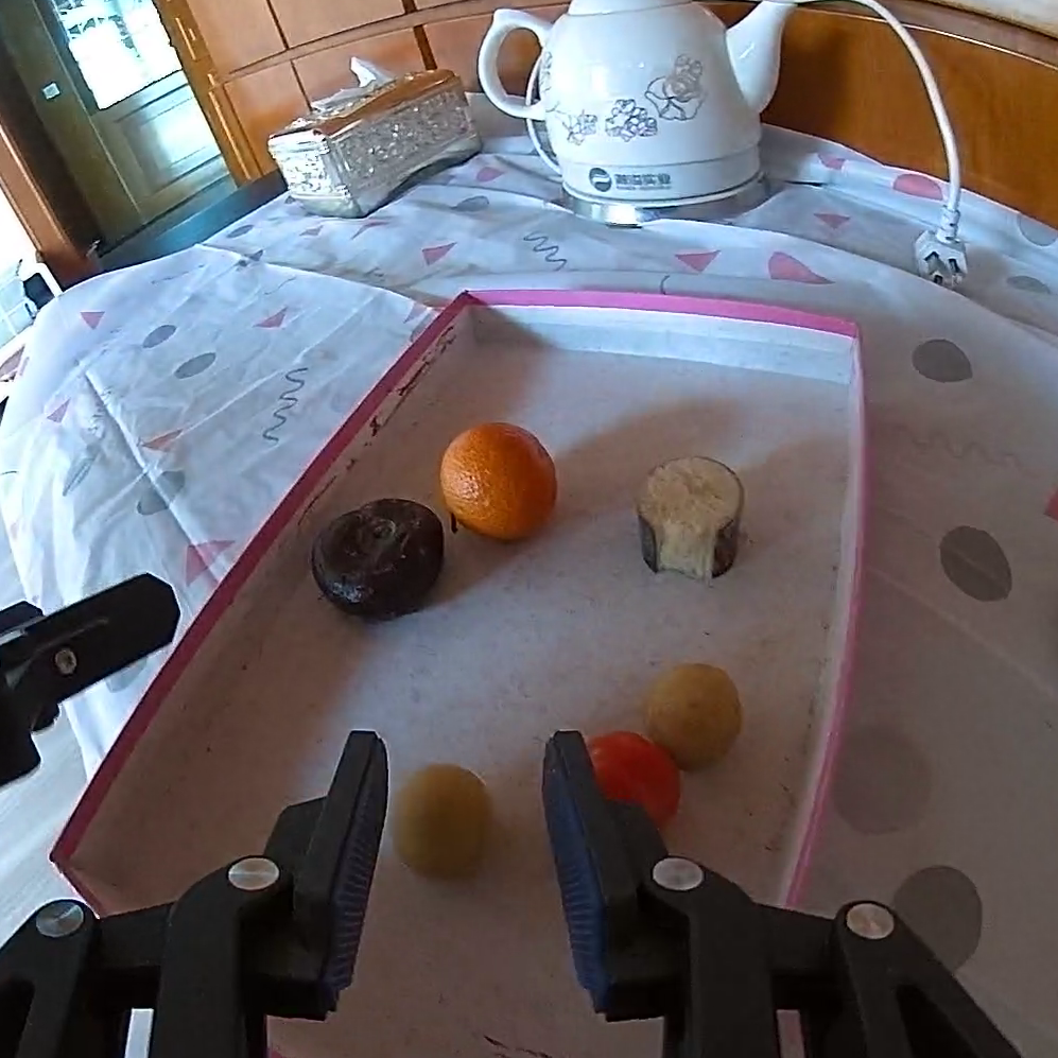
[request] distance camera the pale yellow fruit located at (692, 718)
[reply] I'd say 147 millimeters.
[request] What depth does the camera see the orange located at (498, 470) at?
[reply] Looks like 201 millimeters.
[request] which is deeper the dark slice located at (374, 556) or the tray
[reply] Probably the dark slice.
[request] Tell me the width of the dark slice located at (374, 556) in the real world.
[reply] Just about 43 millimeters.
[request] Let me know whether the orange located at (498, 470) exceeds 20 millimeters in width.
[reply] yep
